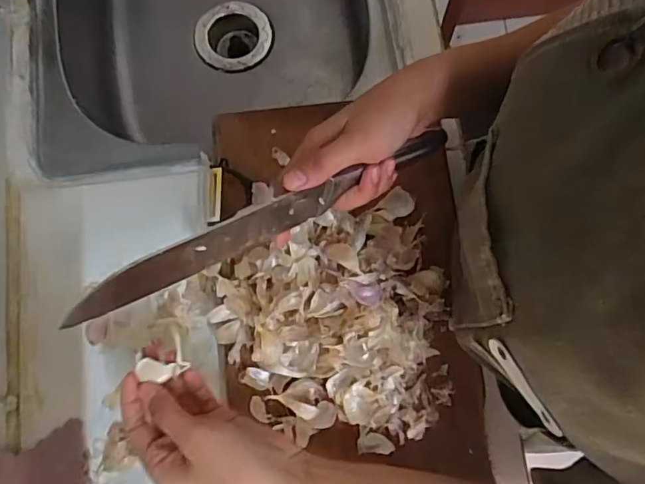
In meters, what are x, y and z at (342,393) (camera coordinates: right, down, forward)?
(0.018, 0.130, 0.430)

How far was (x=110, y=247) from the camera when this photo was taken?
1.646 ft

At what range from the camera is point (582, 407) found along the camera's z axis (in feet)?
0.786

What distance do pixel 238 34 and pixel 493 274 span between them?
0.594 m

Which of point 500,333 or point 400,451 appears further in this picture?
point 400,451

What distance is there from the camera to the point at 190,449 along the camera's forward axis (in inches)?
12.79

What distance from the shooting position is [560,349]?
0.241 m

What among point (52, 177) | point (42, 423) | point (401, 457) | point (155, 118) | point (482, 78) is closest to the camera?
point (482, 78)

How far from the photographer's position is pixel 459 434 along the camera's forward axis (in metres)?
0.427

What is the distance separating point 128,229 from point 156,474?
0.248m

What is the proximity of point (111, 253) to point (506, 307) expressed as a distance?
38.1 cm

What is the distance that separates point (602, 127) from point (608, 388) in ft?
0.406

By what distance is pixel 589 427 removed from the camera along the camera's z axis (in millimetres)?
243

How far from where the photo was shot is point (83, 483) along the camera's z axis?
1.501 feet

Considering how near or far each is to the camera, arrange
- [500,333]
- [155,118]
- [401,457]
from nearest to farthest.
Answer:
[500,333] < [401,457] < [155,118]

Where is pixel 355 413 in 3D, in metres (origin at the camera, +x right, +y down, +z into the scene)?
(0.028, 0.144, 0.426)

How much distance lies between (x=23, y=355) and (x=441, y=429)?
39.2 cm

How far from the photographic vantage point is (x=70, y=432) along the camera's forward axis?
46.9 centimetres

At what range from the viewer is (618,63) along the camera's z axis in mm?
236

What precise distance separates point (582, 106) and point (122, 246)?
0.422 metres

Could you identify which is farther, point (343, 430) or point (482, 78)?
point (343, 430)

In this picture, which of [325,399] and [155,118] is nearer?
[325,399]

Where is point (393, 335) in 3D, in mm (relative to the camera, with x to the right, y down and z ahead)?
(60, 79, 421)
